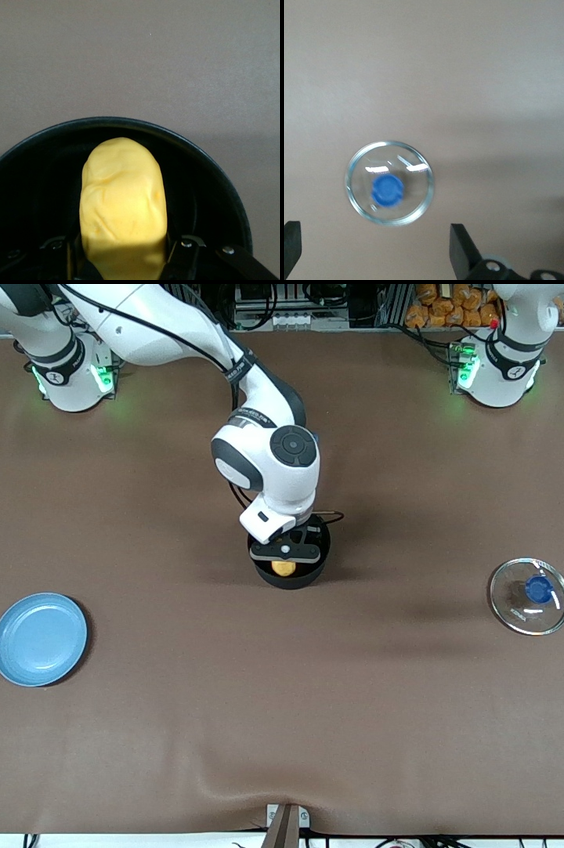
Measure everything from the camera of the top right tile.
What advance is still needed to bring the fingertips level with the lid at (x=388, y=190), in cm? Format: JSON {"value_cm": 28.6}
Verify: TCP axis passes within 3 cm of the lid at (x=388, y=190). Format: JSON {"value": false}
